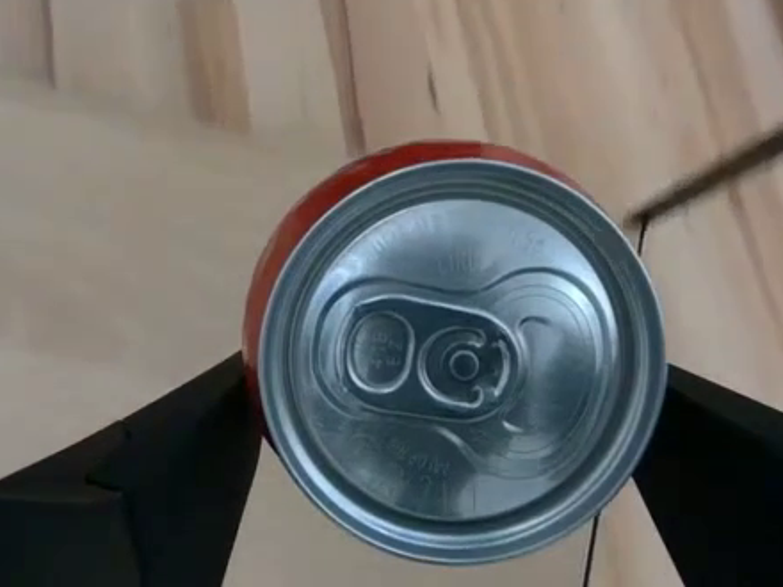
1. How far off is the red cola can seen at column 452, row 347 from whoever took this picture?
8 centimetres, roughly.
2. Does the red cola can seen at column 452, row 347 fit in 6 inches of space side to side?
Yes
